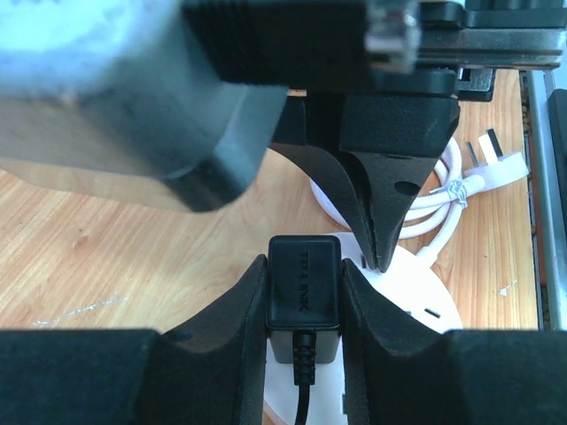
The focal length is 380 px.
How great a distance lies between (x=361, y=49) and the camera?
3.4 cm

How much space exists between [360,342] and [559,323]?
0.19 m

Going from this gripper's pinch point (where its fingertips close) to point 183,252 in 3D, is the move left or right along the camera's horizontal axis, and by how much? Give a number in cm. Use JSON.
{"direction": "left", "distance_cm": 6.7}

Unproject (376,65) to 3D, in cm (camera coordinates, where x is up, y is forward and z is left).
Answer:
(1.4, 3.5, -0.9)

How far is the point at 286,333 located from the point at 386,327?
4.7 cm

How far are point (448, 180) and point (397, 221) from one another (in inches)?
5.14

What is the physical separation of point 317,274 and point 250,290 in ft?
0.09

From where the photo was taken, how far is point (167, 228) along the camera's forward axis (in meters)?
0.23

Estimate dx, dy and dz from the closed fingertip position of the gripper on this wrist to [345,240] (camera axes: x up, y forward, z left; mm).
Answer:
(5, 52, -23)

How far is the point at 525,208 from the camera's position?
247 mm

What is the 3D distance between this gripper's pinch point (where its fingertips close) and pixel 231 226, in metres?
0.10

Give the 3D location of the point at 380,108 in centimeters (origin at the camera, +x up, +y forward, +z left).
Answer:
(2.1, 7.8, -2.0)

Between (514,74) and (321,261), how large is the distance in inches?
12.87

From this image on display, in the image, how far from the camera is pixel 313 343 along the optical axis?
0.394ft

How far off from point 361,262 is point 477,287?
80 mm

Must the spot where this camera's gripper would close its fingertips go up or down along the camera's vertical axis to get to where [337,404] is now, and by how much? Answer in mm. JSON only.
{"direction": "down", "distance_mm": 59}

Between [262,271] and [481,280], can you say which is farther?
[481,280]

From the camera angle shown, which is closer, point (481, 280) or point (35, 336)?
point (35, 336)

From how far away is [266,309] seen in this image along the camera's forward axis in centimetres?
10.2

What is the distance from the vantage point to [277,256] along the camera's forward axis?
0.13 m

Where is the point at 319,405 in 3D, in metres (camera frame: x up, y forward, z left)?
(-0.079, 0.154, -0.015)

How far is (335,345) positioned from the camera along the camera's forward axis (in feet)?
0.42

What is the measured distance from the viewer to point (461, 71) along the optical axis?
0.11 meters

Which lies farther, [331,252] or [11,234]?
[11,234]

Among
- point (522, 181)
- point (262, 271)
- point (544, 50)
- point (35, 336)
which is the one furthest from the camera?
point (522, 181)

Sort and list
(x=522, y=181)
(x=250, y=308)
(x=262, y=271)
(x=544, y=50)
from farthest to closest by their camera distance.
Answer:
1. (x=522, y=181)
2. (x=262, y=271)
3. (x=250, y=308)
4. (x=544, y=50)

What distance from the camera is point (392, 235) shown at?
5.78 inches
